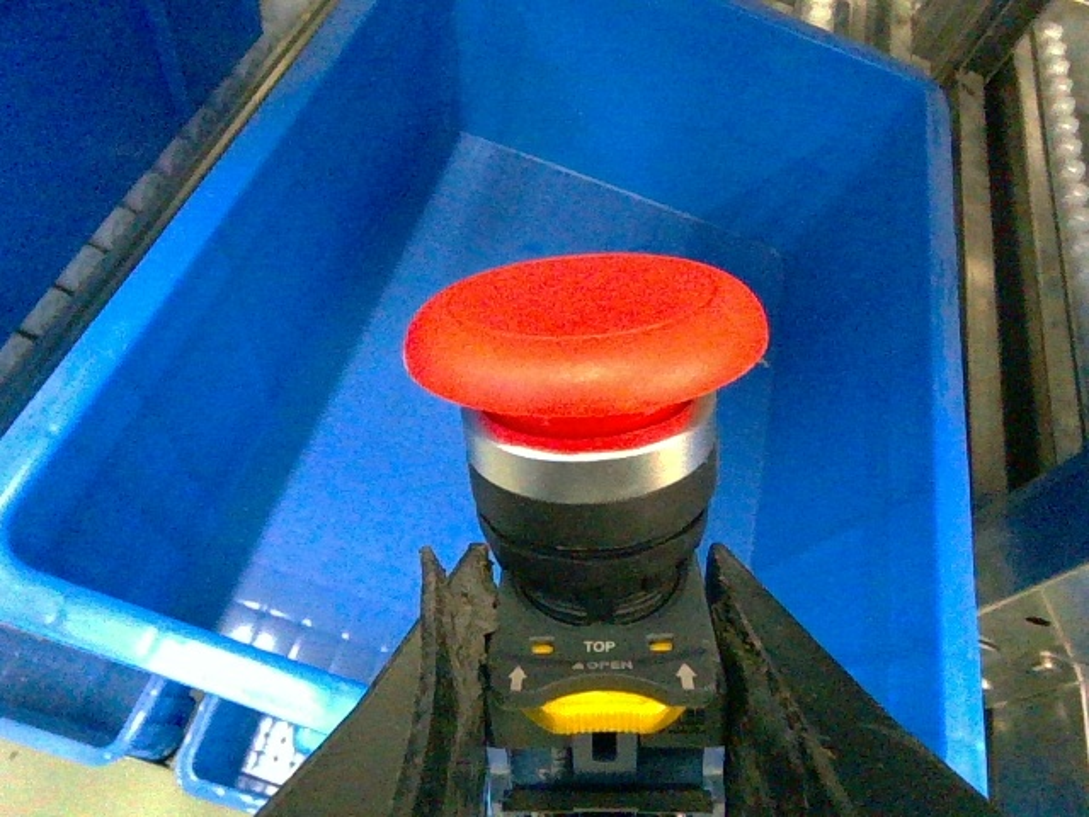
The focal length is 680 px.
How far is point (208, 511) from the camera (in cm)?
35.0
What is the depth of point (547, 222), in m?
0.534
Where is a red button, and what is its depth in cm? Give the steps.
Position in the image: (587, 332)
Endpoints: (406, 367), (767, 337)
Span in pixels = √((767 - 406)² + (367 - 337)²) = 362 px
Real span ≈ 4.0 cm
Depth = focal length × real span / span in pixels = 680 × 4.0 / 362 = 7.5 cm
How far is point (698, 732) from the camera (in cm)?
7.9
